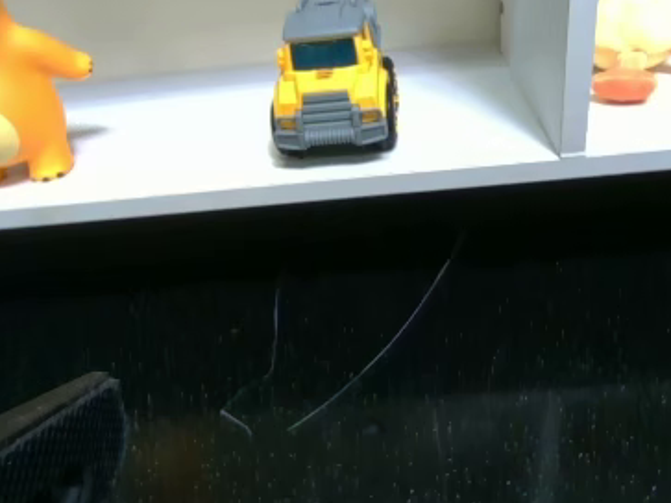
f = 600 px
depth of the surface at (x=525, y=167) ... 29.6 cm
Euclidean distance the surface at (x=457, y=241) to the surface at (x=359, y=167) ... 12.2 cm
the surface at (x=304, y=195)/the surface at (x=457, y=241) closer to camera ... the surface at (x=304, y=195)
